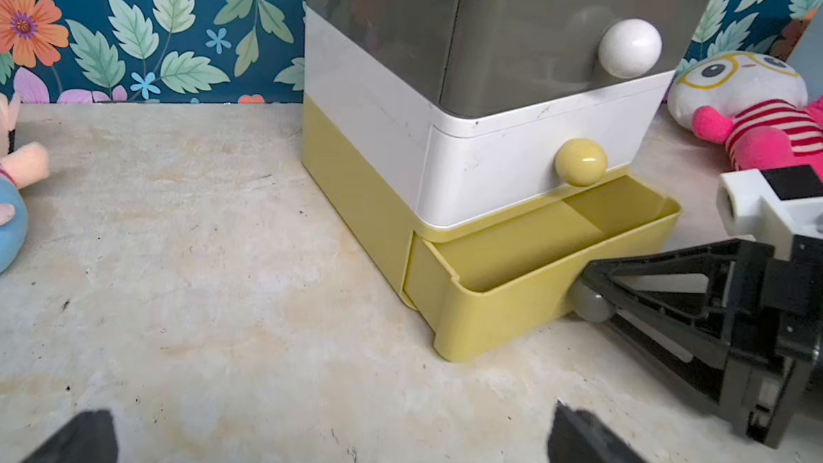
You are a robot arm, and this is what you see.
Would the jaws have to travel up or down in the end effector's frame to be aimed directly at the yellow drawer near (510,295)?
It's down.
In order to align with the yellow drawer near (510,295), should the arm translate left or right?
Confirmed: right.
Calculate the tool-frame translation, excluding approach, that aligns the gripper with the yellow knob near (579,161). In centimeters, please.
Move 14.4 centimeters right and 3.6 centimeters down.
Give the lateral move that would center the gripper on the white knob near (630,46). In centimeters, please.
About 14.9 centimeters right.
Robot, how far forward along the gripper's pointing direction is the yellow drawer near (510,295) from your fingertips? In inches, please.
Roughly 5.9 inches ahead of the tips.
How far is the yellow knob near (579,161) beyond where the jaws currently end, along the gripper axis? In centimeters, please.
It's 19.0 centimeters.
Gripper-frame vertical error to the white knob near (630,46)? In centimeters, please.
Go 3.2 centimeters up.
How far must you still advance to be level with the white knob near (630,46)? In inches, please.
About 7.0 inches along the axis.
